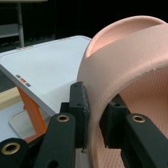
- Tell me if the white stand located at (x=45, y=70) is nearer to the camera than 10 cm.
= no
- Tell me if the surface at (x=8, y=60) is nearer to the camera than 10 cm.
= no
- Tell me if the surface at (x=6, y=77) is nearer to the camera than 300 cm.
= yes
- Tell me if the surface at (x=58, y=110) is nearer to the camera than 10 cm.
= no
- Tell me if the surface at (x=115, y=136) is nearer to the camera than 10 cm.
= yes
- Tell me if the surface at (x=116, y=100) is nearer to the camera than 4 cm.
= no
